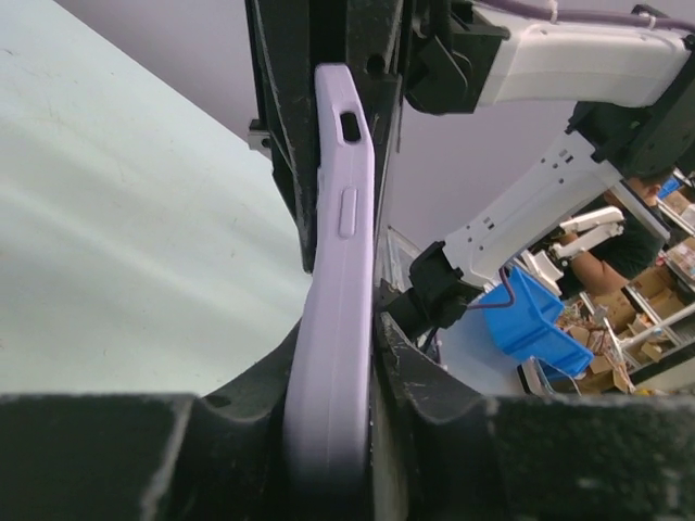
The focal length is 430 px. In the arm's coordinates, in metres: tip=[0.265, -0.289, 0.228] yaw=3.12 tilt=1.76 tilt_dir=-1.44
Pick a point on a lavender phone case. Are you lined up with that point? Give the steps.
Lavender phone case: pixel (342, 250)
Where the gripper would land if lowered straight down: below the picture
Error right in the picture ≈ -0.029 m
Error up in the picture ≈ -0.029 m (measured parallel to the ground, though from here the point appears above the landing spot)
Picture right, in the arm's axes = (cos(yaw), sin(yaw)) = (cos(3.12), sin(3.12)) = (-1.000, 0.022)
Picture up, in the arm's axes = (-sin(yaw), cos(yaw)) = (-0.022, -1.000)
Move = error right · picture right + error up · picture up = -0.029 · (-1.000, 0.022) + (-0.029) · (-0.022, -1.000) = (0.030, 0.028) m
Goal = tip + move = (0.265, -0.289) + (0.030, 0.028) = (0.295, -0.261) m
Length of the move = √(0.030² + 0.028²) = 0.041 m
Lined up (within 0.02 m)? 0.041 ≥ 0.02, so no
